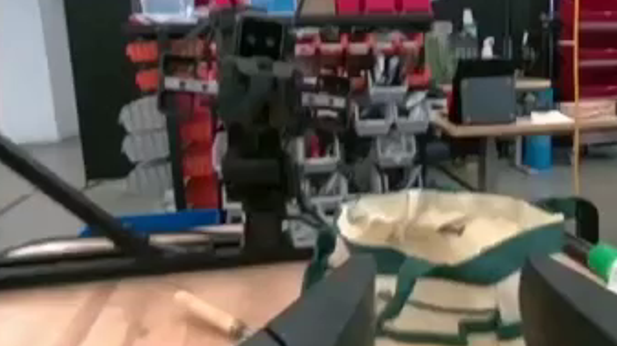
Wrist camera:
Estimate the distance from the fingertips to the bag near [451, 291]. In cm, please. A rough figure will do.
The gap between the jaw tips and the bag near [451, 291] is about 24 centimeters.
